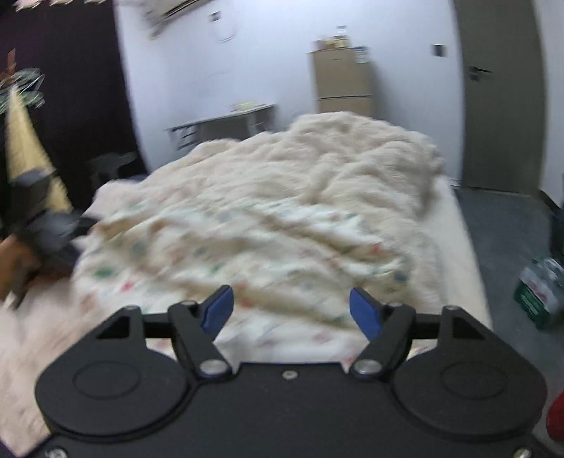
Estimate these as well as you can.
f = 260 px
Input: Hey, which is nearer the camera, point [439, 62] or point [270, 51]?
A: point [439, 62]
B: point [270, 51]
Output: A
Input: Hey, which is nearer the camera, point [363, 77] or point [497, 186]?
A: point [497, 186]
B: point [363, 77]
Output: B
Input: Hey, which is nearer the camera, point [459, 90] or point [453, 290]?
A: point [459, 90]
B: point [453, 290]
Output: B
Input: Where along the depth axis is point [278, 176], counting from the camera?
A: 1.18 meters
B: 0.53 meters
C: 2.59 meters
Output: B
